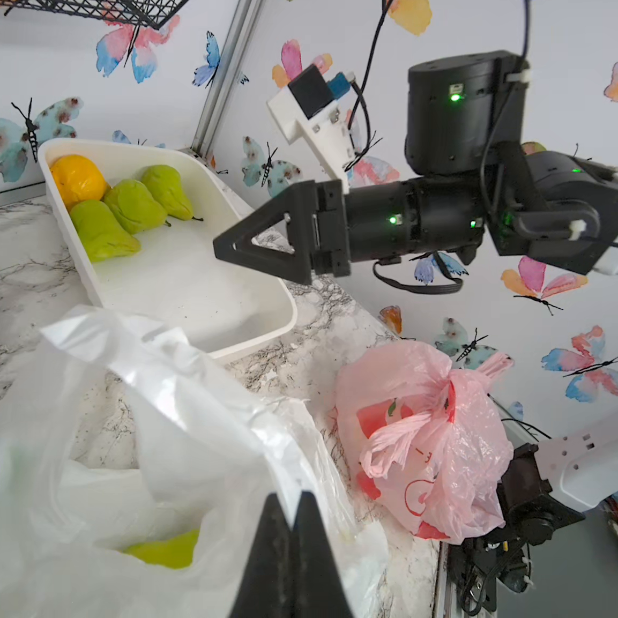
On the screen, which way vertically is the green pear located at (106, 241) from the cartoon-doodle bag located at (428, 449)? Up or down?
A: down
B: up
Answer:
B
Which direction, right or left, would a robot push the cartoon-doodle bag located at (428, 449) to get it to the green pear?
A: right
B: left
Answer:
B
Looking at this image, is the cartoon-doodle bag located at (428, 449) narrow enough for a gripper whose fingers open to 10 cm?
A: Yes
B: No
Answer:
B
